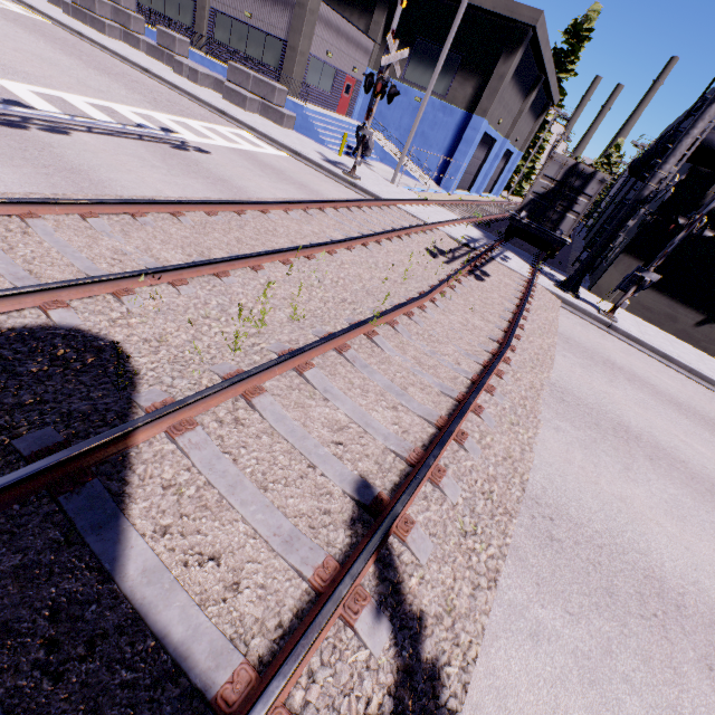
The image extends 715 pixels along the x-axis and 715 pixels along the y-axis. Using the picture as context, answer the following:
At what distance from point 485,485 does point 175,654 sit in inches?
137

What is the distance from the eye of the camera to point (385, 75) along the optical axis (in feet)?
46.7

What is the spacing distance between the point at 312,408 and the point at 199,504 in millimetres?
1632

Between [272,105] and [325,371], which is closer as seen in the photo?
[325,371]

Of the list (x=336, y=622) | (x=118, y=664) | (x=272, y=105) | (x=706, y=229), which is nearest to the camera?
(x=118, y=664)

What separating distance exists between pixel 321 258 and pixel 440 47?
2661 cm

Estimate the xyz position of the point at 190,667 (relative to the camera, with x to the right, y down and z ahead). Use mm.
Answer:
(-981, 1821, 2100)

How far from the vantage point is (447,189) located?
27.3 metres

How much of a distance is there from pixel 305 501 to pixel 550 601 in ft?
8.83

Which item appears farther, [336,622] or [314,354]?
[314,354]

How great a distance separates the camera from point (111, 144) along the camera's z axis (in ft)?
29.9

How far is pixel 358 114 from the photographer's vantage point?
95.6 feet

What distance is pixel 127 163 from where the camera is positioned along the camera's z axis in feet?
28.0

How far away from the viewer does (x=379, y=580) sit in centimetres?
295

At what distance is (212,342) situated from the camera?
4602 millimetres

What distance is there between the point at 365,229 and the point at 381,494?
362 inches

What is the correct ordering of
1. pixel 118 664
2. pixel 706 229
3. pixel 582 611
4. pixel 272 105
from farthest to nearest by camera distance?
pixel 272 105 → pixel 706 229 → pixel 582 611 → pixel 118 664

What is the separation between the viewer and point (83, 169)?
7387mm

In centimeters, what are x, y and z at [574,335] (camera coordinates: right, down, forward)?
(669, -67, 1101)

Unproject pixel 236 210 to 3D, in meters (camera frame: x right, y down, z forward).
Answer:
(-2.74, -3.33, 8.09)

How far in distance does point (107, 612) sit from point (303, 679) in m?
1.28

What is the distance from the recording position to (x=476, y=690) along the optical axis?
276cm

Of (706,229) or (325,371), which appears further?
(706,229)
